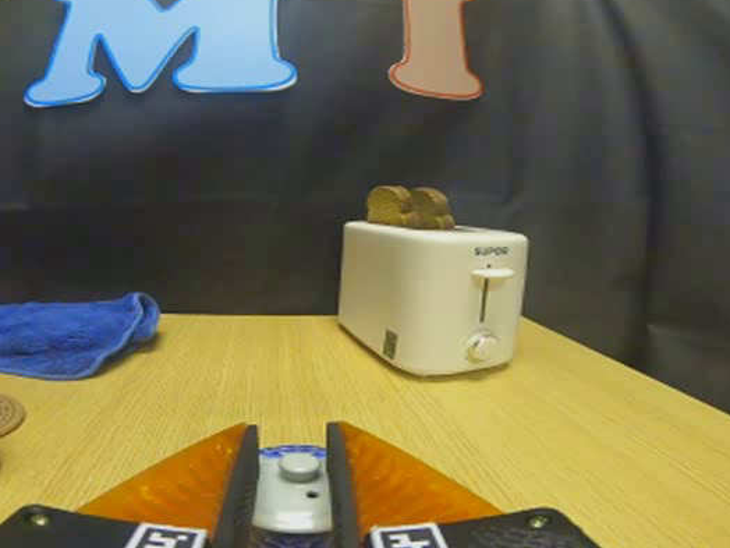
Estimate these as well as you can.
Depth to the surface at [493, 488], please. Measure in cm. About 21.9 centimeters.
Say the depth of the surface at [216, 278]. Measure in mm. About 528 millimeters.
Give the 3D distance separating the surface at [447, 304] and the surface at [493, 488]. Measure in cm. About 20.1 centimeters.
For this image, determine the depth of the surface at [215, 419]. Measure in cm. About 26.8 centimeters.
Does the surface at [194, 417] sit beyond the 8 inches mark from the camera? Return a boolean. True
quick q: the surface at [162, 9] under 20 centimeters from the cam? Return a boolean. False
